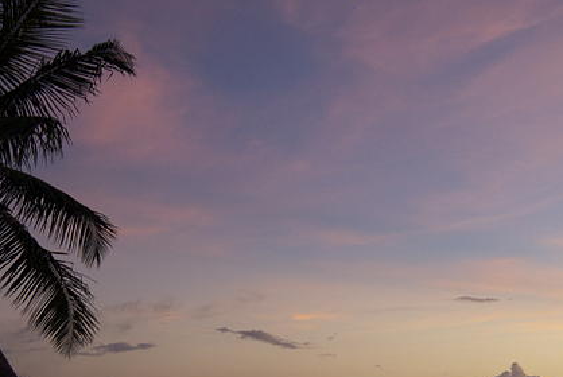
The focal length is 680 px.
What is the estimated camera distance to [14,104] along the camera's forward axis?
11.2 meters

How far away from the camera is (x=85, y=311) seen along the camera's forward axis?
36.7 ft

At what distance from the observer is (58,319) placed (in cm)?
1103

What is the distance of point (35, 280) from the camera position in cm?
1090

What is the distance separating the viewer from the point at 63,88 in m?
11.5

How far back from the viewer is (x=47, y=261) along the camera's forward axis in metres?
11.0

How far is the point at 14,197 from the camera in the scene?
11060 mm

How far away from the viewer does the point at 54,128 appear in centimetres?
1112
